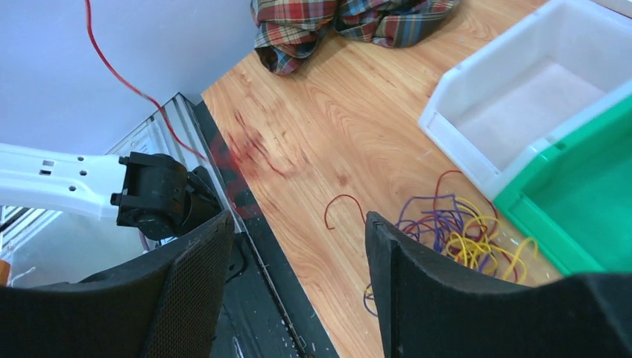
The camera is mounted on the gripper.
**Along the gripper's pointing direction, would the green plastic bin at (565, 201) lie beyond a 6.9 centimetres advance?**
yes

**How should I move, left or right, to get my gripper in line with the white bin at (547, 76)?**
right

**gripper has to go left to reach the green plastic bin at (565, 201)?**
no

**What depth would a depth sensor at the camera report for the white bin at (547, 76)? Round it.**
36 centimetres

